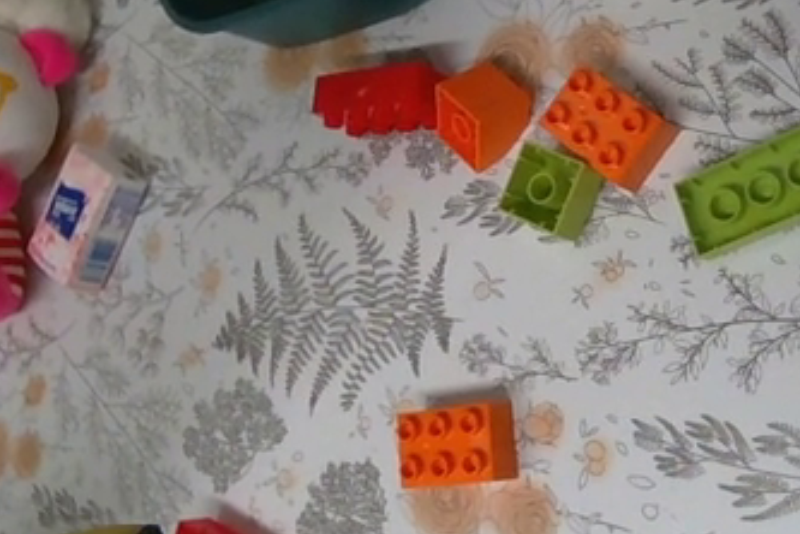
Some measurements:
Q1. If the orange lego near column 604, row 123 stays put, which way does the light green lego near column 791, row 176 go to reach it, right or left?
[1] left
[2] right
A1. [1] left

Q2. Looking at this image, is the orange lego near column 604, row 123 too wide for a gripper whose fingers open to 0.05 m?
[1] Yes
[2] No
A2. [2] No

